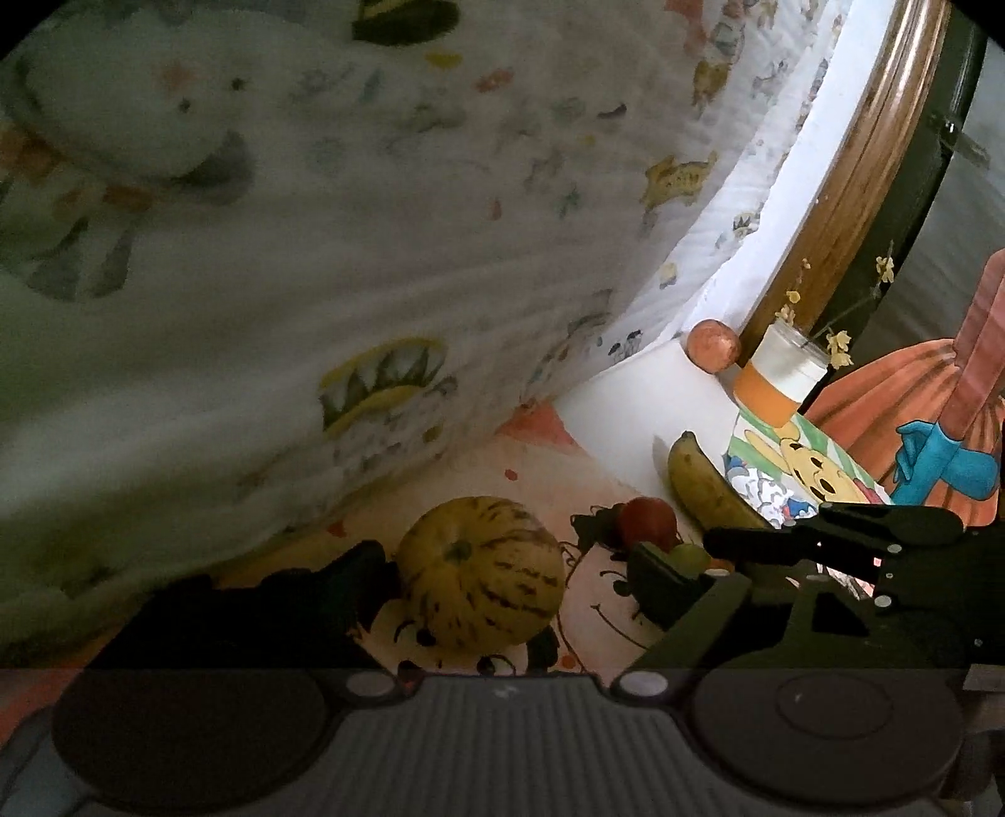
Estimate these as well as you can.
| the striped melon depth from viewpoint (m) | 0.128 |
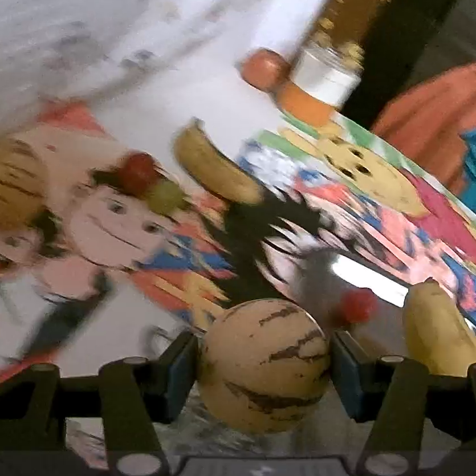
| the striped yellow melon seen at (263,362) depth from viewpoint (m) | 0.126 |
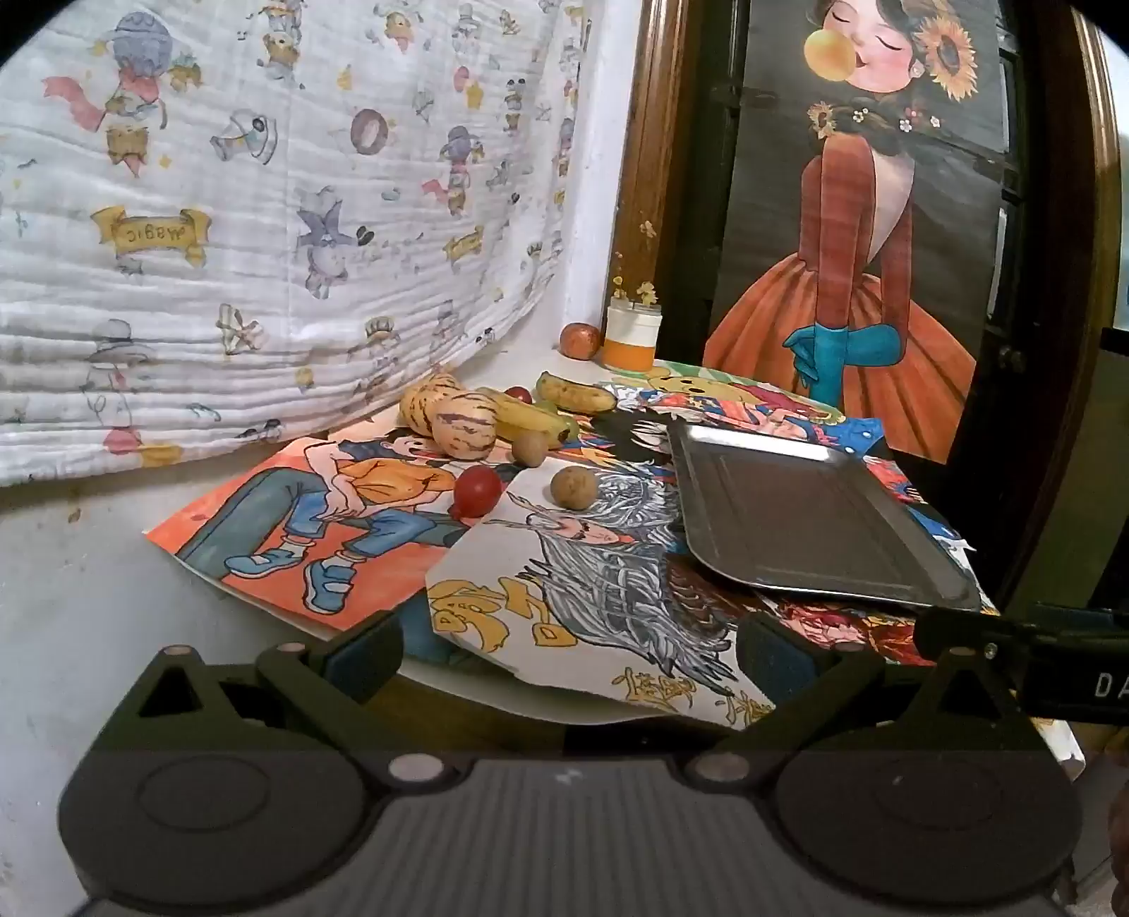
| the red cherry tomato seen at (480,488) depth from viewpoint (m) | 0.299 |
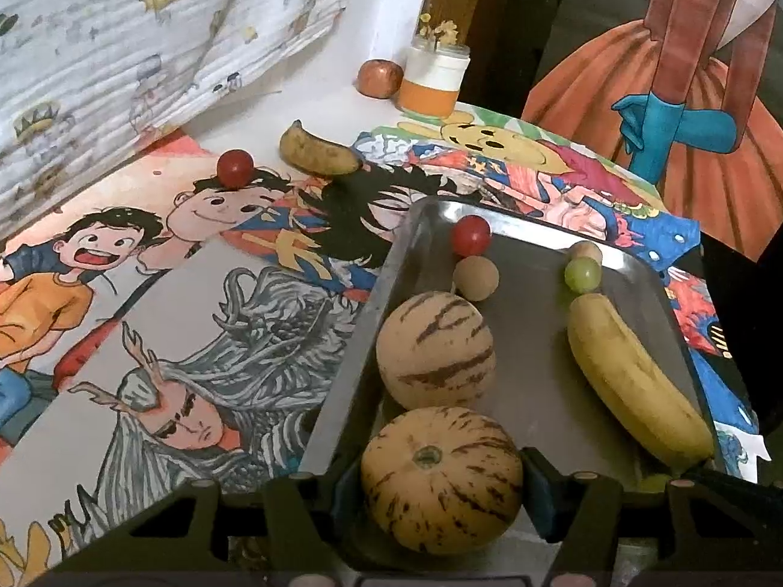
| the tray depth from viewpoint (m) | 0.225 |
